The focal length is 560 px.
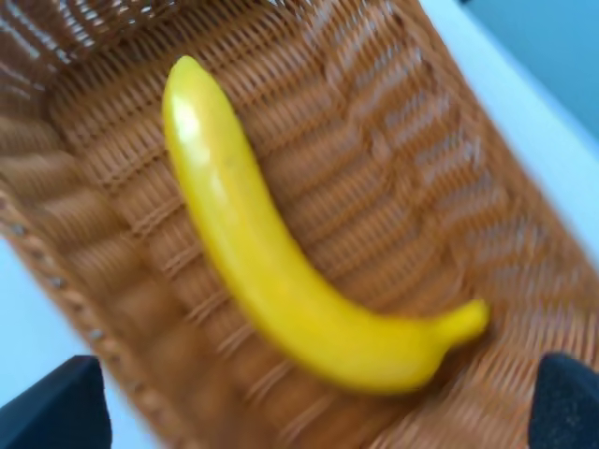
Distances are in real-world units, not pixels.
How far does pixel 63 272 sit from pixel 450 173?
18.2 centimetres

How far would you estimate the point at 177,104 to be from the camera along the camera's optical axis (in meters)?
0.249

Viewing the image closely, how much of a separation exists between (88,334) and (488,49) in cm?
26.1

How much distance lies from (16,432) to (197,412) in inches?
5.78

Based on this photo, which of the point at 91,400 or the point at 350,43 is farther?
the point at 350,43

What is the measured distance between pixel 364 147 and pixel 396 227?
47 mm

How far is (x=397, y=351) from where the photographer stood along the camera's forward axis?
0.253 metres

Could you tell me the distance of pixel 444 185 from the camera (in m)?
0.286

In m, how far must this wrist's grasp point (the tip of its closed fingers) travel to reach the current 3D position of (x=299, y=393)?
0.160

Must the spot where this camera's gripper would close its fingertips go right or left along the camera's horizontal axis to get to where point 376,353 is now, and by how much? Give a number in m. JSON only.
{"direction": "right", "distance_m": 0.030}

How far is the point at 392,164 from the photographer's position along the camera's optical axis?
301mm

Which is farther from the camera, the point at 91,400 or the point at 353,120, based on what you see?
the point at 353,120

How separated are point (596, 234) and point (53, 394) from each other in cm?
32.5

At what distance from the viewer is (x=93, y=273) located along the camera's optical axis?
0.227m

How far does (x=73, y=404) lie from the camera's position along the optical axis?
10.2 cm

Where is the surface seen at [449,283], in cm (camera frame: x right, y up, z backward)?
(8.1, -3.0, -30.2)

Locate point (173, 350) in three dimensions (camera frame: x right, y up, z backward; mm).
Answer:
(-52, -52, -239)

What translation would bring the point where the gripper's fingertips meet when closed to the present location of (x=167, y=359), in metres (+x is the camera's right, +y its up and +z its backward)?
(-0.058, -0.023, -0.112)

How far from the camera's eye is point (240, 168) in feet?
0.806

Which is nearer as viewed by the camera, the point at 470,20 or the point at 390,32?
the point at 390,32

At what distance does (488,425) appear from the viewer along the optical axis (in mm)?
251

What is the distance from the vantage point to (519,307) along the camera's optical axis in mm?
280

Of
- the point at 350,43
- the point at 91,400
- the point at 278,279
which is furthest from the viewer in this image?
the point at 350,43

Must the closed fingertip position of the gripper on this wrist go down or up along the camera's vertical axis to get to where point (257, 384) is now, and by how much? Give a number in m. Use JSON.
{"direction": "down", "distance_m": 0.043}

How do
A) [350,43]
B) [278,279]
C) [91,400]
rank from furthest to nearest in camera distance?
[350,43]
[278,279]
[91,400]

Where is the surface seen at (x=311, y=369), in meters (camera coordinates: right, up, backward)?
(0.006, -0.062, -0.246)

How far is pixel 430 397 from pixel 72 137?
21.5 cm
